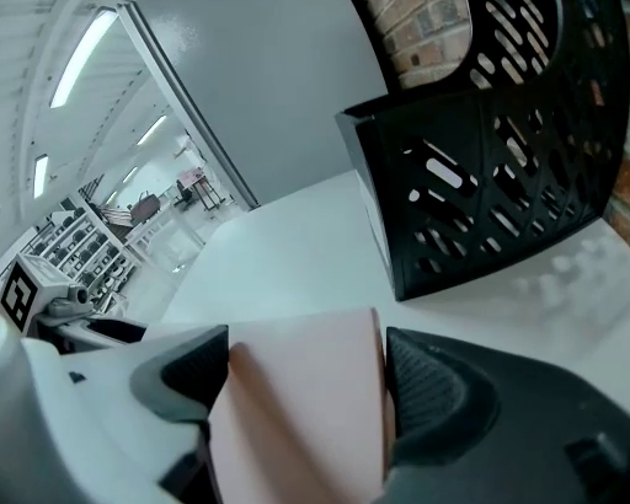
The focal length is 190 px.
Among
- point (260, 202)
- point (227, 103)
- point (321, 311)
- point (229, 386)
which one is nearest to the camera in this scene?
point (229, 386)

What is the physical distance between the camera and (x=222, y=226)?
424 millimetres

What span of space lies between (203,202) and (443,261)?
440.7cm

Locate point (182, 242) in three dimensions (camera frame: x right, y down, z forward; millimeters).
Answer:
(-1811, -106, 2202)

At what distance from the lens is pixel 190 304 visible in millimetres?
253

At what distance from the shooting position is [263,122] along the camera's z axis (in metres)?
0.419

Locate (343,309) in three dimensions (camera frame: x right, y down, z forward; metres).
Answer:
(0.025, 0.049, 0.157)

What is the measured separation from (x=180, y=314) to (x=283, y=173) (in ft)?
1.492

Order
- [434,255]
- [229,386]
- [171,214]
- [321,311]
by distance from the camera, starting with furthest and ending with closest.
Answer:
[171,214] > [321,311] > [434,255] > [229,386]

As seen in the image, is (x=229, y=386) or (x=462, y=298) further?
(x=462, y=298)

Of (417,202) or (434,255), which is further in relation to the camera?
(434,255)

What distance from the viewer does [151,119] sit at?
2.796 meters

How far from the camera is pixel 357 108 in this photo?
0.114m

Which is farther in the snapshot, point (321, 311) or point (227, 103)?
point (227, 103)

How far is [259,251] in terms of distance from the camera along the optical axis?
27.8 centimetres

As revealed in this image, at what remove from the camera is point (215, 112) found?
1.266 ft

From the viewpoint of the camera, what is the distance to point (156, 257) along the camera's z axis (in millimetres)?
1996

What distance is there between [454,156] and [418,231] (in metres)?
0.042

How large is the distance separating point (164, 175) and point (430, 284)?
592.0 cm

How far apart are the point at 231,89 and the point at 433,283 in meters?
0.579

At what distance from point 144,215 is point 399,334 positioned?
2.407 metres

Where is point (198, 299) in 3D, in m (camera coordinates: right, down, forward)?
(-0.177, 0.075, 0.253)

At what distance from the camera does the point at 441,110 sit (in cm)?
5.2
